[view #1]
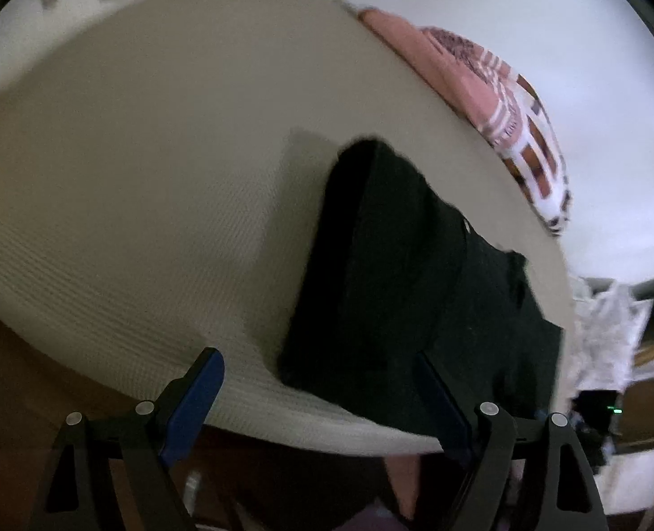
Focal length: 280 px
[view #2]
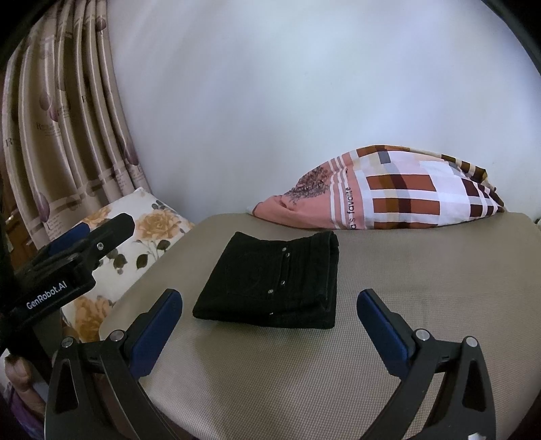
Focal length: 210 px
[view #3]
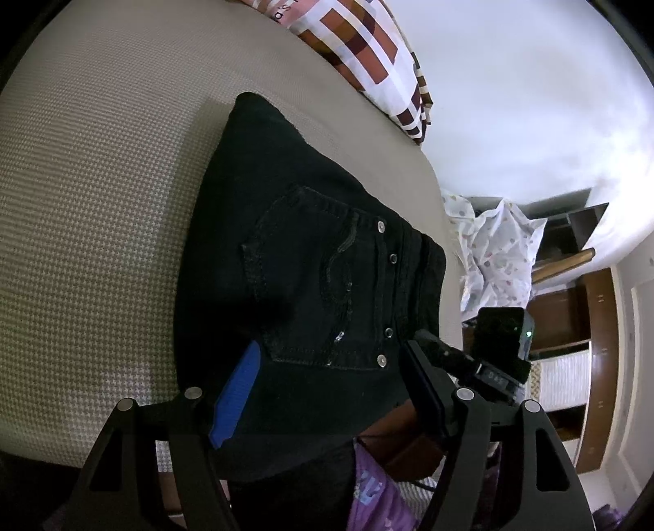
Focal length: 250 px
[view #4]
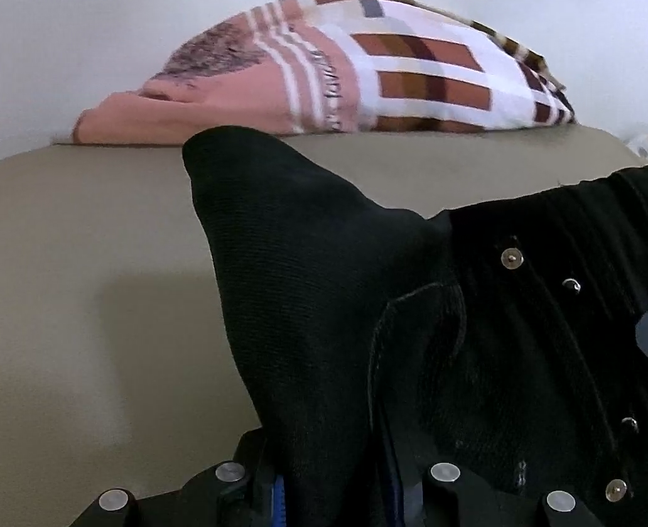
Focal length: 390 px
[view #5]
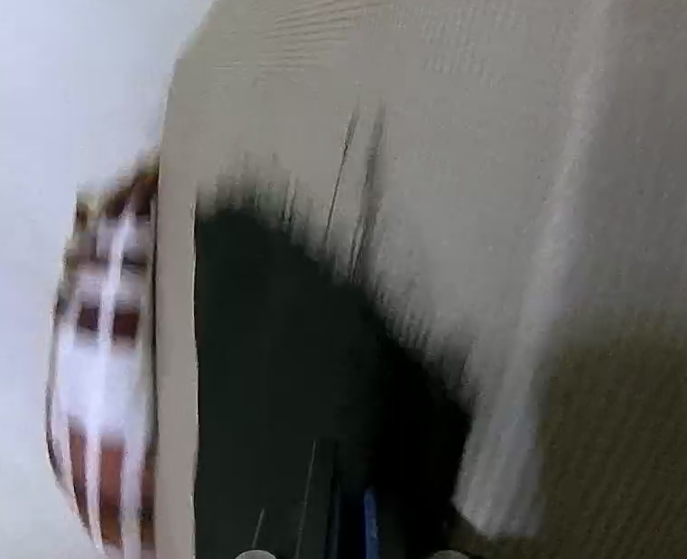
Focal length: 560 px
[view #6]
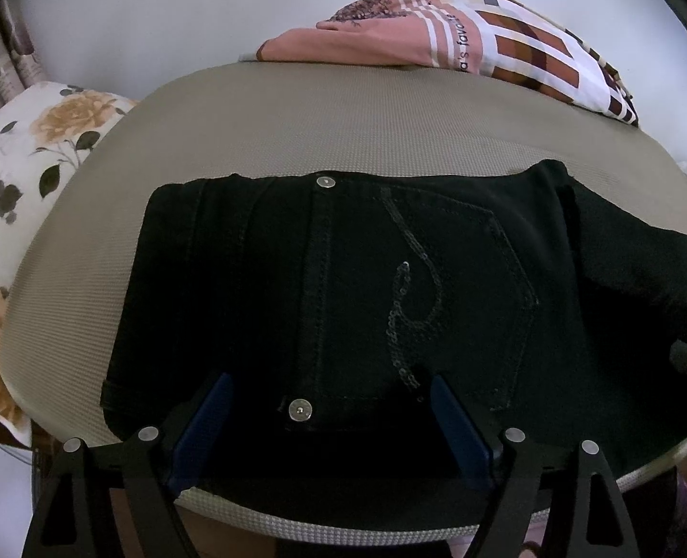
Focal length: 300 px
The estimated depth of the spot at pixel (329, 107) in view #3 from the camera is 274 mm.
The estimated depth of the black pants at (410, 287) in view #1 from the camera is 142 mm.
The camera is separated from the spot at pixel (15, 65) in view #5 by 594 mm.
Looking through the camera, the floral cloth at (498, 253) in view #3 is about 981 mm away.
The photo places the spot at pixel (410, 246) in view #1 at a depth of 146 mm.
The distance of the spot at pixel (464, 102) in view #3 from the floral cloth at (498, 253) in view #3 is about 726 mm.
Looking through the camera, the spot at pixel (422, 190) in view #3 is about 520 mm away.
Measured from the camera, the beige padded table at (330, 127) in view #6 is 257 mm away.
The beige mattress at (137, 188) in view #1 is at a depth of 118 mm.
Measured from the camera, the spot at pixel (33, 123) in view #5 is 629 mm away.
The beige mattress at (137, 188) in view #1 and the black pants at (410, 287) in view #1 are 156 mm apart.
